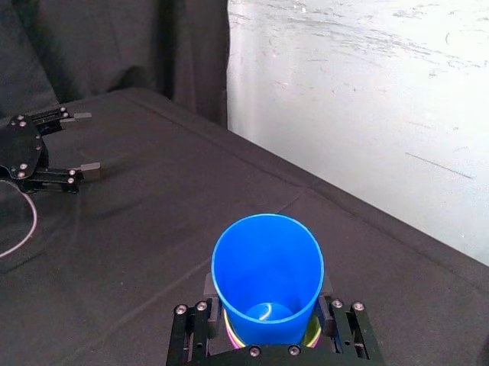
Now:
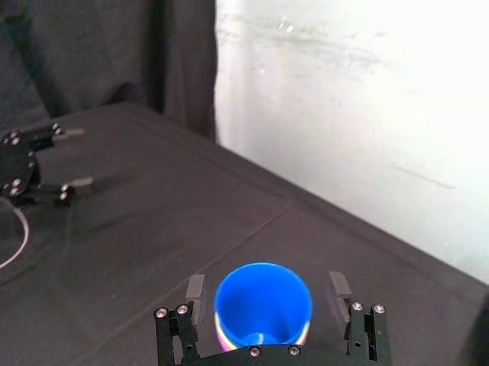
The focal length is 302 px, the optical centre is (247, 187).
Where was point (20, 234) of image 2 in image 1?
[29, 219]
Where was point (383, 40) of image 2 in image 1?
[404, 20]
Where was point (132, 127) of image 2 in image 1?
[141, 112]
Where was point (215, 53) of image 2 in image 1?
[226, 36]
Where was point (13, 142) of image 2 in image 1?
[20, 125]
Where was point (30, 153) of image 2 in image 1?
[38, 136]
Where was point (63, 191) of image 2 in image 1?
[71, 175]
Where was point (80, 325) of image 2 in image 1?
[89, 311]
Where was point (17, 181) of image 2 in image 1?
[25, 164]
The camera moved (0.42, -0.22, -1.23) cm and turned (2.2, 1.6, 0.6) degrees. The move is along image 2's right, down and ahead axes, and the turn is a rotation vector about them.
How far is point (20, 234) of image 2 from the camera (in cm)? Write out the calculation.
Match in image 1: (29, 219)
Lens distortion: small
With the camera's turn undone = (29, 219) rotated by (-2.2, -1.6, -0.6) degrees = (15, 234)
Parallax in x = 15 - 20 = -5 px, too small to triangulate
Depth by eye: about 39.2 cm
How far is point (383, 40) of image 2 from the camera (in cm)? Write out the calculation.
Match in image 1: (404, 20)
Lens distortion: small
With the camera's turn undone = (404, 20) rotated by (-2.2, -1.6, -0.6) degrees = (389, 35)
Parallax in x = 389 - 383 = 6 px, too small to triangulate
Depth by eye: about 54.4 cm
